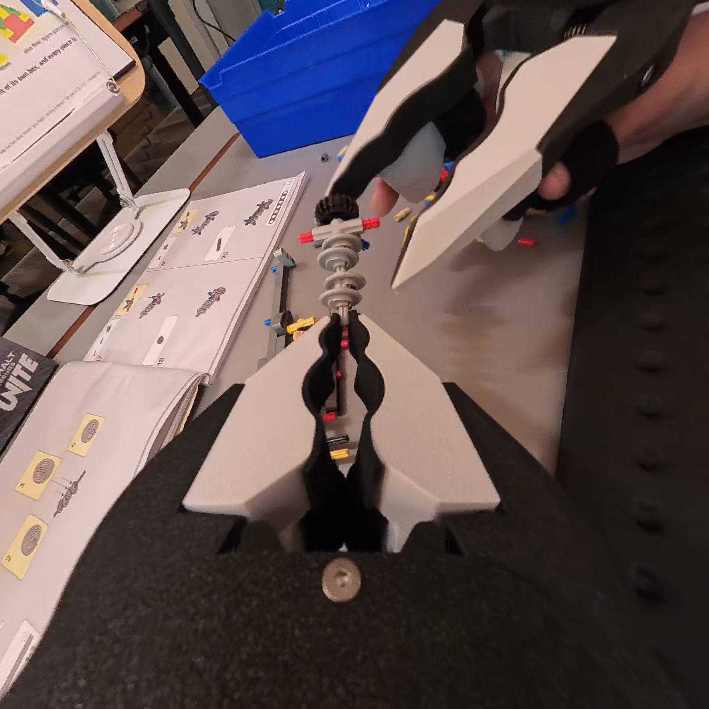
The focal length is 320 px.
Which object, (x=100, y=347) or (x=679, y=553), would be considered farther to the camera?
(x=100, y=347)

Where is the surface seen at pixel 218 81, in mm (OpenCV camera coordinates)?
(-168, -336, 395)

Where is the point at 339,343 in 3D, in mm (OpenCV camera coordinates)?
(-6, -4, 127)

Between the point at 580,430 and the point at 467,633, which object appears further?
the point at 580,430

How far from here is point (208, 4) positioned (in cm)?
375.2

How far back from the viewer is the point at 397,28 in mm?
296

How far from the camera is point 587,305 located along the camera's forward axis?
0.172 metres

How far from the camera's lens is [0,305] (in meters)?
2.297

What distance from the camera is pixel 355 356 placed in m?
0.125

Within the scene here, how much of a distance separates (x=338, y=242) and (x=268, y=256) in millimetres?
195

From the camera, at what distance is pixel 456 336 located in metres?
0.206

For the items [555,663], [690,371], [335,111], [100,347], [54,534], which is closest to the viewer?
[555,663]

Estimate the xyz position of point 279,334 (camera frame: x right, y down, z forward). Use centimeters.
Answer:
(-5.9, -1.5, 24.9)

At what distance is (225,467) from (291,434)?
0.016 metres

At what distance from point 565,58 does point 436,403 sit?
4.92 inches

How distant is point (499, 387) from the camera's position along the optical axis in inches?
7.10

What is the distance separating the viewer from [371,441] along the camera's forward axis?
7.8cm

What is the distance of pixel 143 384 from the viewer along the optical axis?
10.37 inches

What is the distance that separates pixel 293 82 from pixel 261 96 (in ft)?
0.158

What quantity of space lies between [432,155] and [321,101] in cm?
28.3

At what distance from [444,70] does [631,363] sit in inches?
5.92

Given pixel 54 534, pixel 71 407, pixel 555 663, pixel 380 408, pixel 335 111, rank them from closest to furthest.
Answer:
1. pixel 555 663
2. pixel 380 408
3. pixel 54 534
4. pixel 71 407
5. pixel 335 111

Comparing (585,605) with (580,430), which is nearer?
(585,605)
